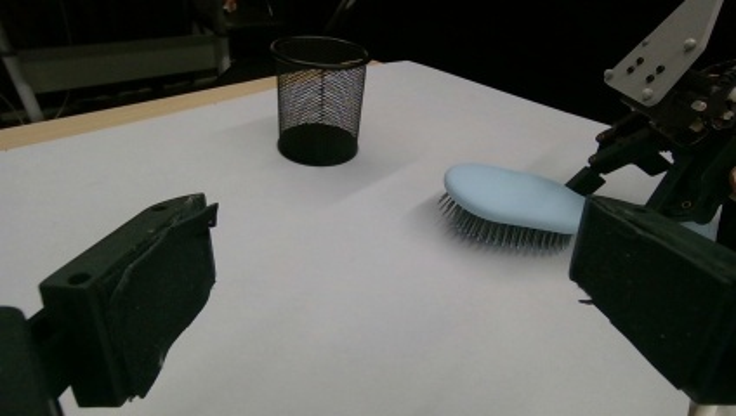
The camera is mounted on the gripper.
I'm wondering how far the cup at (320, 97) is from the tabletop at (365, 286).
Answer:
168 mm
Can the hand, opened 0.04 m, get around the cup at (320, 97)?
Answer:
nope
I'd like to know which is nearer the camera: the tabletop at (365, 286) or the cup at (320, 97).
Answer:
the tabletop
